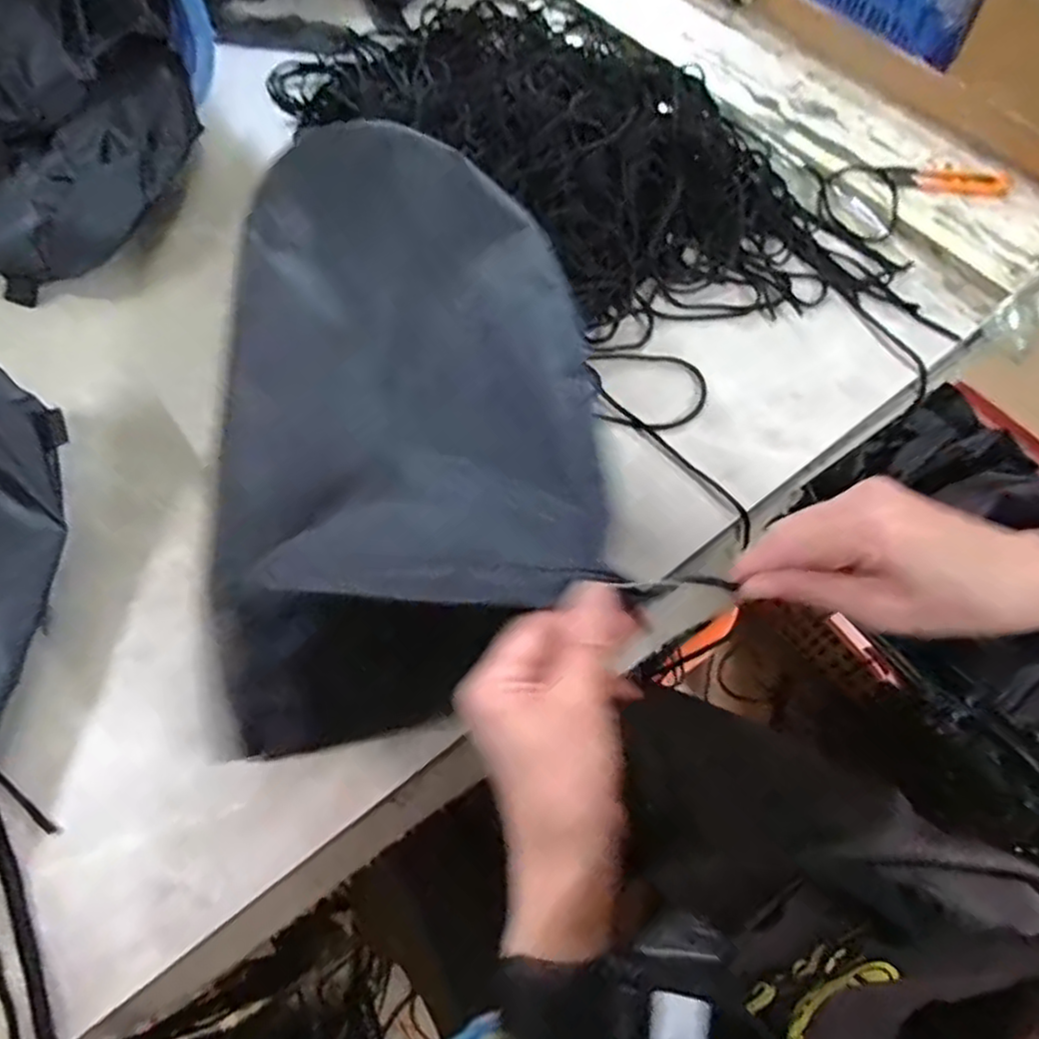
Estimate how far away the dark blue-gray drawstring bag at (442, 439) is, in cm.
41.4
